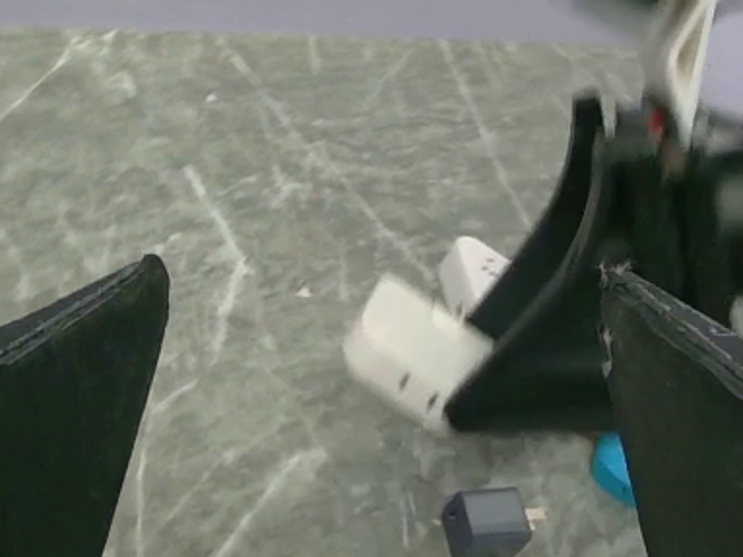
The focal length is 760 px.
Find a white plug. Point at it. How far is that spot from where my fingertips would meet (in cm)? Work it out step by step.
Where the fingertips would meet: pixel (380, 283), depth ≈ 14.9 cm
White plug: pixel (410, 352), depth ≈ 27.6 cm
Ahead = object depth - fingertip depth = 27.6 - 14.9 = 12.7 cm
Right of the fingertips ≈ 0.6 cm
Down from the fingertips ≈ 4.0 cm
Total distance = √(ahead² + right² + down²) = √(12.7² + 0.6² + 4.0²) = 13.3 cm
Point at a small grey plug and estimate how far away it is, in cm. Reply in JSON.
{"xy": [484, 523], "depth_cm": 36.8}
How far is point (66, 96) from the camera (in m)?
0.53
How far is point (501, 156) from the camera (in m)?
0.67
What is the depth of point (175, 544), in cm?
34.0
